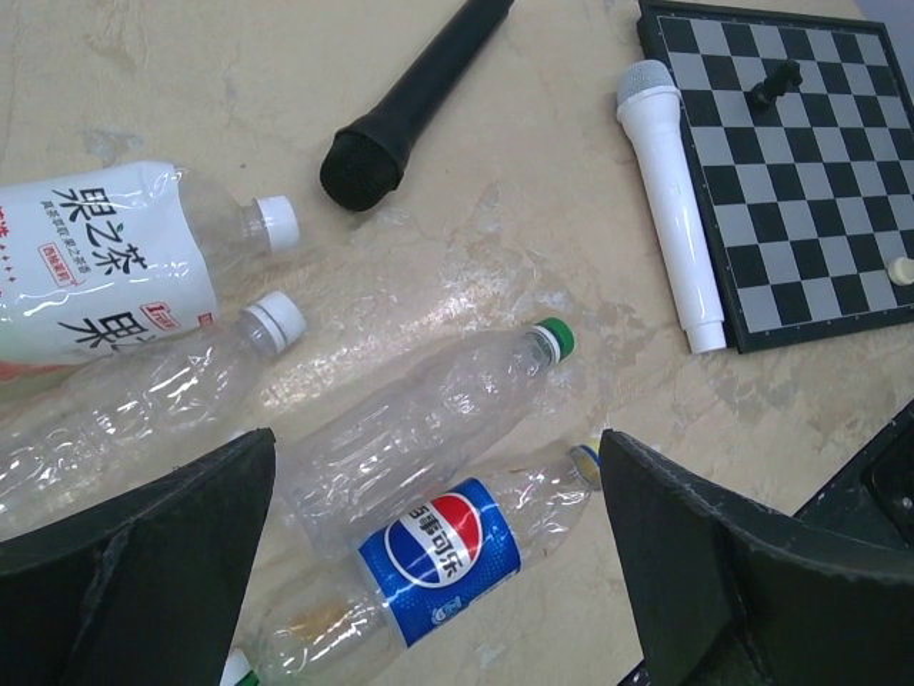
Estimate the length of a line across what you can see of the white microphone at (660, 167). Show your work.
Physical span ≈ 23.1 cm
Edge pixels: (640, 62), (697, 354)
Span in pixels = sqrt((697 - 640)^2 + (354 - 62)^2) = 298 px
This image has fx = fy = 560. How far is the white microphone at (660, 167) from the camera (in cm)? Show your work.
Distance = focal length * physical span / span in pixels = 560 * 23.1 / 298 = 43.4 cm
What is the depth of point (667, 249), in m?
0.43
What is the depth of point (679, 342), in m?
0.43
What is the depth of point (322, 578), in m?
0.31
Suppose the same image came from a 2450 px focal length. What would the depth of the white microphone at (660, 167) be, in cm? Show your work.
Distance = focal length * physical span / span in pixels = 2450 * 23.1 / 298 = 189.9 cm
